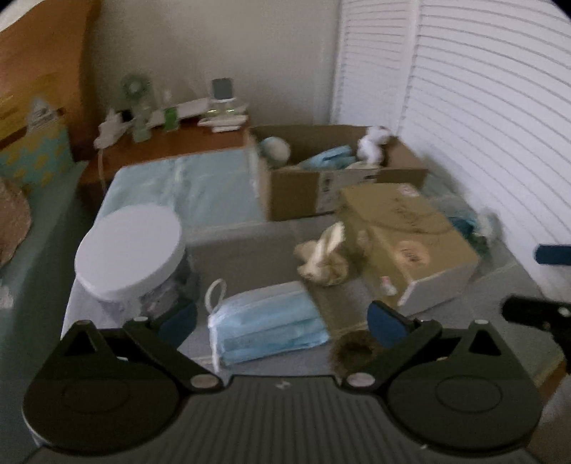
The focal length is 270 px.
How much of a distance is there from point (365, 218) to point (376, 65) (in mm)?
630

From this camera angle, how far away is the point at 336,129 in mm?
384

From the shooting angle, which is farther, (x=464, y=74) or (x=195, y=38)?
(x=195, y=38)

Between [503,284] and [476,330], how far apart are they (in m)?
0.266

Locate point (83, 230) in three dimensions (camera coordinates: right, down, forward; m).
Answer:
(-0.519, -0.024, 0.552)

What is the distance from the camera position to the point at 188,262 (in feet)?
0.682

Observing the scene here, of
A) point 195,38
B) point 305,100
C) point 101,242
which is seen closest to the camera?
point 101,242

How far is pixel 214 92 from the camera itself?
25.58 inches

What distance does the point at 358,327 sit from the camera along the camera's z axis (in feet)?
0.702

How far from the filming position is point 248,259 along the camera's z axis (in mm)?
269

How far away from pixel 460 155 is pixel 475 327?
430 millimetres

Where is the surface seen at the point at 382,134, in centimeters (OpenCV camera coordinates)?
(15.0, -15.8, 35.7)

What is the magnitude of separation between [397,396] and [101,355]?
8.4 cm

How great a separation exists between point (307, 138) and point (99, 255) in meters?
0.323

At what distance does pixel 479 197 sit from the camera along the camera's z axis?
13.92 inches

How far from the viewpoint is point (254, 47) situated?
747 mm

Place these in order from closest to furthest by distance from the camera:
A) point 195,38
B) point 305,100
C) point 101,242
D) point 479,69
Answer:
point 101,242 < point 479,69 < point 195,38 < point 305,100

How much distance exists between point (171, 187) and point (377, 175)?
0.284 meters

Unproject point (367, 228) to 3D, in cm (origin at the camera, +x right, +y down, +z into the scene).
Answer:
(7.6, -0.9, 22.9)

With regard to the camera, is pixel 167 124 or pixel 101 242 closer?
pixel 101 242

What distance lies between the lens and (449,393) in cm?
4.8

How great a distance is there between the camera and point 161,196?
1.136ft

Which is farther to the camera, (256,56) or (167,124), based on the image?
(256,56)
